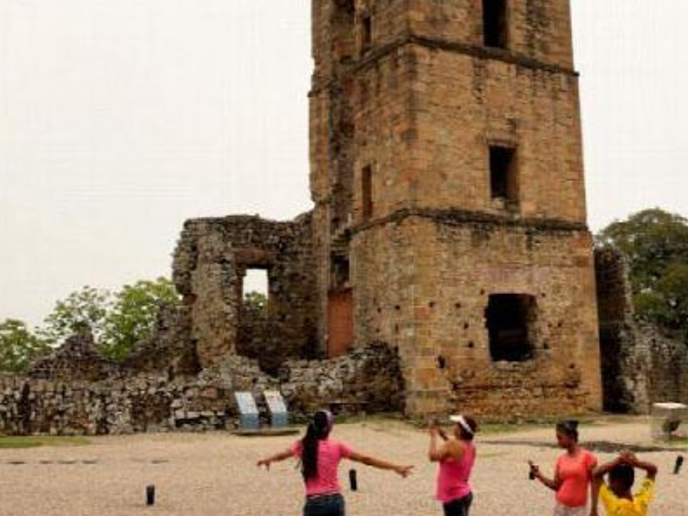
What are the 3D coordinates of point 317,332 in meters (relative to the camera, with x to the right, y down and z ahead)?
(-0.69, 1.99, 27.27)

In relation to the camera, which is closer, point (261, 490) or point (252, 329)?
point (261, 490)

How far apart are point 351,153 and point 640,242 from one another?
1024 inches

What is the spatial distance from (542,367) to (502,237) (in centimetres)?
322

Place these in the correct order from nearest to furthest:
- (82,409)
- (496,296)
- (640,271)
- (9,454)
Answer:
(9,454), (82,409), (496,296), (640,271)

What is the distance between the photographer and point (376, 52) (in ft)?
79.1

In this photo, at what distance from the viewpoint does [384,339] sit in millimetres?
23114

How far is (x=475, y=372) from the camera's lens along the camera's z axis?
886 inches

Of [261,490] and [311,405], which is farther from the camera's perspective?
[311,405]

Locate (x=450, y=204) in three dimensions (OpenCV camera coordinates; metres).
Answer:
(2.46, -1.24, 22.95)

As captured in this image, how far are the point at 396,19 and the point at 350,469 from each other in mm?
13102

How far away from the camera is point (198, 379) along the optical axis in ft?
73.3

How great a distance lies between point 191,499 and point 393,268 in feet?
38.3

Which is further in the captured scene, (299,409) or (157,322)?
(157,322)

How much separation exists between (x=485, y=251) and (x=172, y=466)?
10.1m

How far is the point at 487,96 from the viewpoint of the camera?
23858 mm

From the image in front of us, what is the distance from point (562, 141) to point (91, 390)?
12.5 meters

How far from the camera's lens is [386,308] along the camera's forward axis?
23160mm

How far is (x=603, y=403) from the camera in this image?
2594 cm

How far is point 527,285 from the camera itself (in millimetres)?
23675

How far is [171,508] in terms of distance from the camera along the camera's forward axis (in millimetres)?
11252

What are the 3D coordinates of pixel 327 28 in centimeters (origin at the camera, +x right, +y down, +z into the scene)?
(-44, -625, 2734)

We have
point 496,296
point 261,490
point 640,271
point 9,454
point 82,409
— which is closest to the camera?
point 261,490
